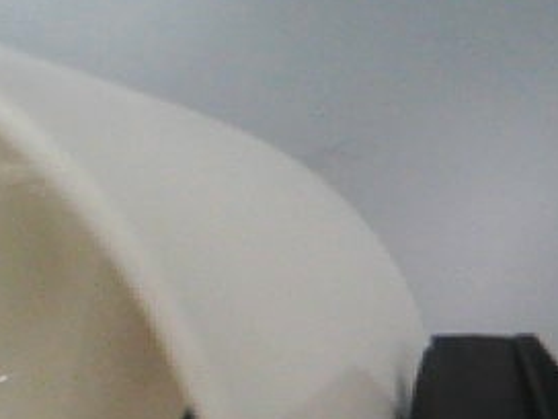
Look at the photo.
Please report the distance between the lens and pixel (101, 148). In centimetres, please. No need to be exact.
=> It's about 10 cm away.
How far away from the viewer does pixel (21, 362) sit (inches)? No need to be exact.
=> Pixel (21, 362) sits about 7 in away.
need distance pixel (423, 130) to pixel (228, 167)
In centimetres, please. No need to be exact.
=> Looks like 126 cm.
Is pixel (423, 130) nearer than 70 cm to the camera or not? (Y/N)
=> N
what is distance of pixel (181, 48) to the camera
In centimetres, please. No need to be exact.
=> Depth: 155 cm.
